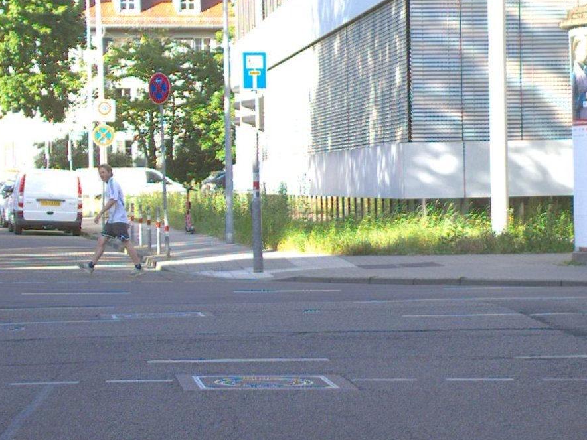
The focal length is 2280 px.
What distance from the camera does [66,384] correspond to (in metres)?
16.8

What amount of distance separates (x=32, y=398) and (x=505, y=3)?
3246cm

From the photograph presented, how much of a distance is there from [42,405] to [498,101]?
1282 inches

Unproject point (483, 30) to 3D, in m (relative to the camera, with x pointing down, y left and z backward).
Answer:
(-3.91, -3.93, -47.10)

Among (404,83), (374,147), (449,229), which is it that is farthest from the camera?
(374,147)

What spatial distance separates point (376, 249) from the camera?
41.0 meters

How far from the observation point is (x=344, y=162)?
6203 centimetres

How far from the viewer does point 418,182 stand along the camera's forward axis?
157 feet

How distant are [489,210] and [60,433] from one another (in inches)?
1375

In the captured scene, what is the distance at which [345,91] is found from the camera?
6211 cm

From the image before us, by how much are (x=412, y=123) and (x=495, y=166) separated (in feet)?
9.65

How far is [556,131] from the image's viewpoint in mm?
47246

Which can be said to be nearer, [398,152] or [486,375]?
[486,375]

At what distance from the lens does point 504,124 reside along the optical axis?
47.1 metres

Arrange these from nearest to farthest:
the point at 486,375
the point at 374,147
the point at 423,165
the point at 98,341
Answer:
the point at 486,375 → the point at 98,341 → the point at 423,165 → the point at 374,147

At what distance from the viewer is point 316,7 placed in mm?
68385

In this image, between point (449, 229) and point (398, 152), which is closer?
point (449, 229)

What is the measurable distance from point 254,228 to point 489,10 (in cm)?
736

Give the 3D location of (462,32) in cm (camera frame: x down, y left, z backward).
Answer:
(-387, -349, -4704)

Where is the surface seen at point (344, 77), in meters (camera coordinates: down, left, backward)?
(-3.87, -1.38, -62.25)

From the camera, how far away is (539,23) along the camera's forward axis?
4726 centimetres

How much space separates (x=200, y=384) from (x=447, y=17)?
31.0m

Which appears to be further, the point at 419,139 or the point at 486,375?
the point at 419,139
